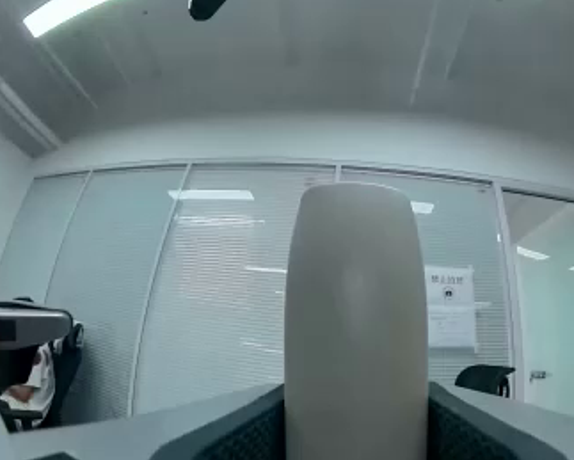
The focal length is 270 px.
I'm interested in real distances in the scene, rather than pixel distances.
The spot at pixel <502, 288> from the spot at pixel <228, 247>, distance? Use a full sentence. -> The Euclidean distance from the spot at pixel <502, 288> to the spot at pixel <228, 247> measures 1.61 meters.
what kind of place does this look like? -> an office-like room
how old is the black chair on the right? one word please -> unknown
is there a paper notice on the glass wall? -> yes, on the right side
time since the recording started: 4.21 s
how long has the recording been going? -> it's been going for 4.21 s.
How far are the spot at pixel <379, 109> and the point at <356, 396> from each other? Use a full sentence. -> The vector from the spot at pixel <379, 109> to the point at <356, 396> has a length of 2.12 meters.
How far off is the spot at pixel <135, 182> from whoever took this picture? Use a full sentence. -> The spot at pixel <135, 182> lies at roughly 2.07 meters from the camera.
